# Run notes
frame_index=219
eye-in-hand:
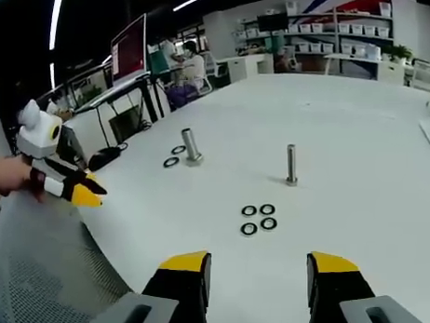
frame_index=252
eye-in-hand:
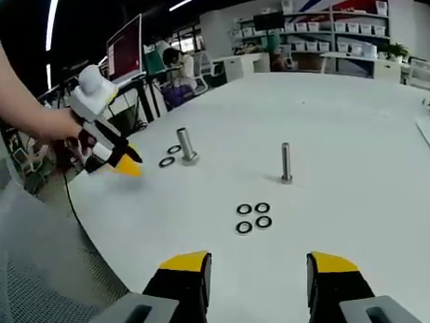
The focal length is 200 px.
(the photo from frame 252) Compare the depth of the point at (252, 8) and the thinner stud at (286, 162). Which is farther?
The point at (252, 8)
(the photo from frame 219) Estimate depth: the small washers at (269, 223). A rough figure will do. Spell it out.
Two hundred fifteen millimetres
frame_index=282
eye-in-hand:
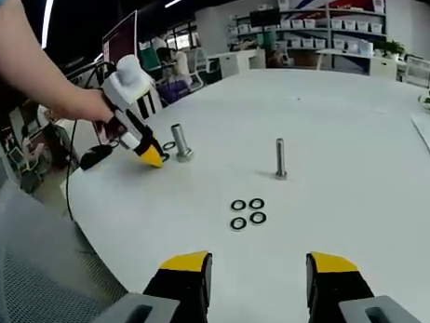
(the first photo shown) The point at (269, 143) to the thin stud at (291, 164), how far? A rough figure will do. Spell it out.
One hundred thirty-three millimetres
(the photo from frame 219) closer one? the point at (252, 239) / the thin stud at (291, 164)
The point at (252, 239)
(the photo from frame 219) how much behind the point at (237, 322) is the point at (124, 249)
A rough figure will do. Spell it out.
One hundred five millimetres
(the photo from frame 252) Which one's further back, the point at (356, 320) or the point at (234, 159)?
The point at (234, 159)
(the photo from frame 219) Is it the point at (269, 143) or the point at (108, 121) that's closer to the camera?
The point at (269, 143)
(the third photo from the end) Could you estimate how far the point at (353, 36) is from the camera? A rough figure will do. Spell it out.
Three thousand one hundred twenty-one millimetres
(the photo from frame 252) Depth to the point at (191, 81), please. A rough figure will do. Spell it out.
Two thousand four hundred ninety-two millimetres
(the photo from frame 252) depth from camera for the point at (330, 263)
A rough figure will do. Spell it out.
Eighty millimetres
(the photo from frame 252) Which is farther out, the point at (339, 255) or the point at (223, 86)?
The point at (223, 86)
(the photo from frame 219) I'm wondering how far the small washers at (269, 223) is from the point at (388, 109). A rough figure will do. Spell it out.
Five hundred twenty-five millimetres
